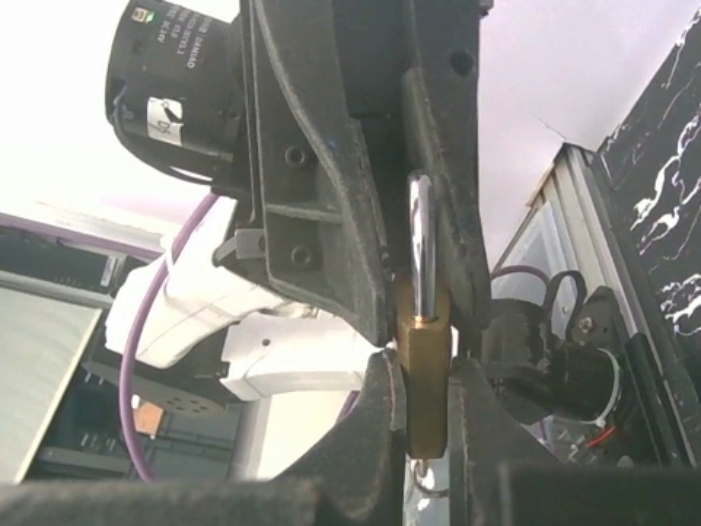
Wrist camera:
Prompt: Along the viewing direction, how far away is point column 32, row 458? Reply in plain English.
Response: Somewhere near 2.746 metres.

Prompt: Is the separation between point column 214, row 85 and the camera under 0.1 metres? Reply YES or NO.
Response: NO.

Prompt: Estimate how far from the lens point column 34, row 394 is. Reply in plain English.
Response: 2.856 metres from the camera.

Prompt: What distance separates point column 235, row 311 from the camera? Reply in plain English.
Response: Close to 0.427 metres.

